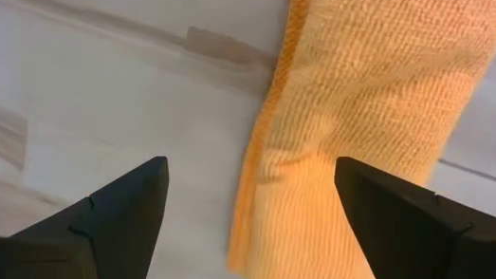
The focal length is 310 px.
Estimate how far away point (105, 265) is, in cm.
6.2
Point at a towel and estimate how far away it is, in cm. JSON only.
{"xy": [400, 12], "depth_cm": 11.1}
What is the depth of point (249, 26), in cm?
14.0
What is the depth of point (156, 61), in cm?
14.7
